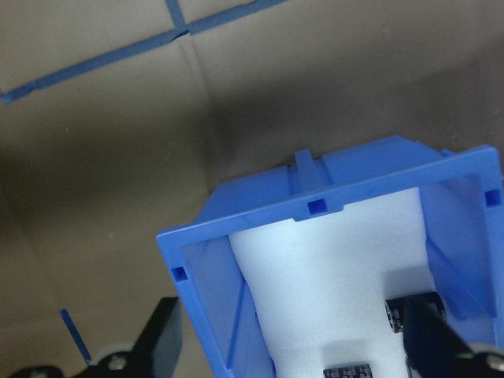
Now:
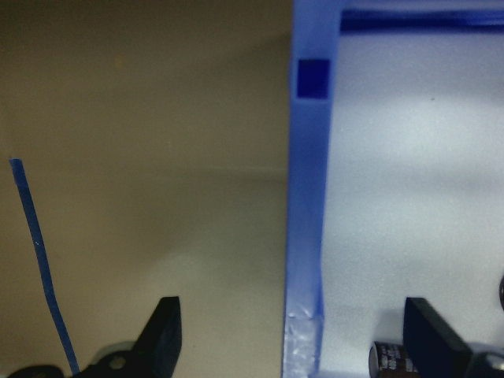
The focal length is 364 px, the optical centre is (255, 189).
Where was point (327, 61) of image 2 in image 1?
[182, 266]
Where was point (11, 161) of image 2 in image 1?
[60, 311]
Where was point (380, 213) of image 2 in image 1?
[294, 283]
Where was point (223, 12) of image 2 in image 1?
[162, 194]
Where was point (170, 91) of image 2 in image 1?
[145, 244]
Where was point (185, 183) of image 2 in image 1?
[171, 296]
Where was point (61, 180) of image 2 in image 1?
[93, 315]
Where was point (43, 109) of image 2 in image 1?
[72, 274]
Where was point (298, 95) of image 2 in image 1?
[176, 281]
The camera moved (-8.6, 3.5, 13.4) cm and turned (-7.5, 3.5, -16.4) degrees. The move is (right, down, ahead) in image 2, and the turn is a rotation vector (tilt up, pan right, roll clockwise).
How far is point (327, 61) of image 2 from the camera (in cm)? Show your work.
Same point in image 1: (182, 266)
Lens distortion: small
Without the rotation = (182, 266) rotated by (7.5, -3.5, 16.4) degrees = (148, 192)
Disparity in x = 148 − 327 = -179 px
Pixels from centre = 148 − 255 = -107 px
Depth = (focal length × move right − pixels from centre × move ahead) / disparity = (364 × (-8.6) − (-107) × 13.4) / (-179) = (-3130.4 − (-1433.8)) / (-179) = -1696.6 / (-179) = 9.5 cm
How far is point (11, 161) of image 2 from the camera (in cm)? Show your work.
Same point in image 1: (60, 311)
Lens distortion: small
Without the rotation = (60, 311) rotated by (7.5, -3.5, 16.4) degrees = (15, 201)
Disparity in y = 201 − 161 = 40 px
Pixels from centre = 201 − 189 = 12 px
Depth = (focal length × move down − pixels from centre × move ahead) / disparity = (364 × 3.5 − 12 × 13.4) / 40 = (1274 − 160.8) / 40 = 1113.2 / 40 = 27.8 cm
